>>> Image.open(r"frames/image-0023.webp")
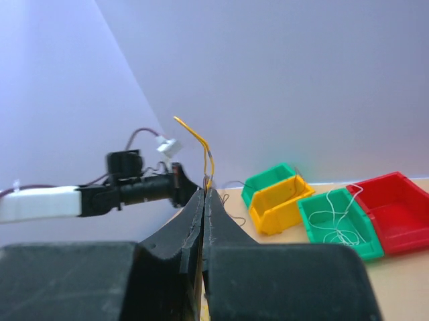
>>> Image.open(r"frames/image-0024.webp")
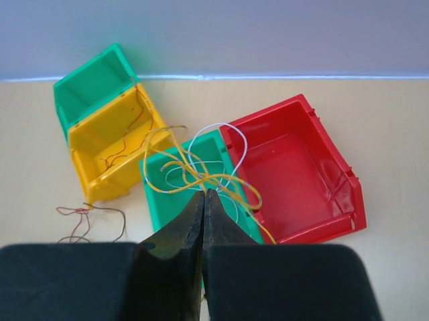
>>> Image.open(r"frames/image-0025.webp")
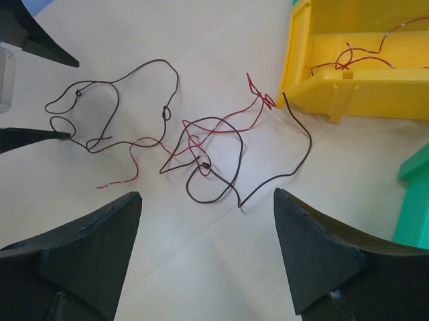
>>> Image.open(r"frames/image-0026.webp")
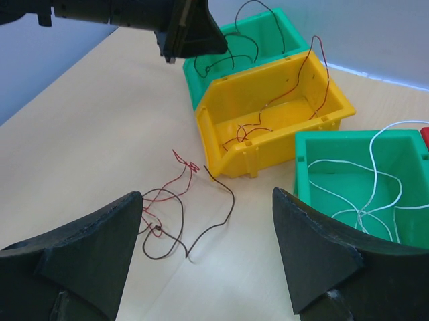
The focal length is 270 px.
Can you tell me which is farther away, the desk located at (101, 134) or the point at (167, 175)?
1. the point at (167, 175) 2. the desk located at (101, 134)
2. the desk located at (101, 134)
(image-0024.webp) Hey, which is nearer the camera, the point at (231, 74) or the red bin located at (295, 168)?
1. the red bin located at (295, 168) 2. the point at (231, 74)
1. the red bin located at (295, 168)
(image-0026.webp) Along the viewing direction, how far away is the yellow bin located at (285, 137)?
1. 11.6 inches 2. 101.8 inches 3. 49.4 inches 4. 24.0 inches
1. 11.6 inches
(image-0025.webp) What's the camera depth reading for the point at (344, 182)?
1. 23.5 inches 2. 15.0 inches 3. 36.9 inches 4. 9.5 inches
4. 9.5 inches
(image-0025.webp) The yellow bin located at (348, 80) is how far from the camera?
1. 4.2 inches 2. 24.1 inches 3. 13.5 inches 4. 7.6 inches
4. 7.6 inches
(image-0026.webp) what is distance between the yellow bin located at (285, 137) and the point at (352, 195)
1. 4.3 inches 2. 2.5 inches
1. 4.3 inches
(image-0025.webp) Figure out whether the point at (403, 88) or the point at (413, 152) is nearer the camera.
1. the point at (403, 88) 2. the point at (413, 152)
1. the point at (403, 88)
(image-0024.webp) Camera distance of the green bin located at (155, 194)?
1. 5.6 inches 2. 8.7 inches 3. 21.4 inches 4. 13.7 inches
4. 13.7 inches
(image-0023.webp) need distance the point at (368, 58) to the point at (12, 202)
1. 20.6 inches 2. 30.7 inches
2. 30.7 inches
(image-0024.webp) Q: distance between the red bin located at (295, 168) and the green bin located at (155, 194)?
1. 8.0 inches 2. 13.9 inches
1. 8.0 inches
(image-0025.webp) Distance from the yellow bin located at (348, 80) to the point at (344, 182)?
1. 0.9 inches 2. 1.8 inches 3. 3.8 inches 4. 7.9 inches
3. 3.8 inches
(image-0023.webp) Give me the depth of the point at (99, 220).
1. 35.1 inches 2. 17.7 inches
1. 35.1 inches
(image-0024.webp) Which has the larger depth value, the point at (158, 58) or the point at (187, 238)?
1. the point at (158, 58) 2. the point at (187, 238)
1. the point at (158, 58)
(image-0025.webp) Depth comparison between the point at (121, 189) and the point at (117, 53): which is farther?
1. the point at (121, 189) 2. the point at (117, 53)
2. the point at (117, 53)
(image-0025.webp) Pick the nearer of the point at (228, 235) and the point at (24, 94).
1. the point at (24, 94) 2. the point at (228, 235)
2. the point at (228, 235)
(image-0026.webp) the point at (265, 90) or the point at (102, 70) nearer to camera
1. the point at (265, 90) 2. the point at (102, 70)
1. the point at (265, 90)
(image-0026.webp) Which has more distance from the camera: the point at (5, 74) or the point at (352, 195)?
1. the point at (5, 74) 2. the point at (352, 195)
1. the point at (5, 74)
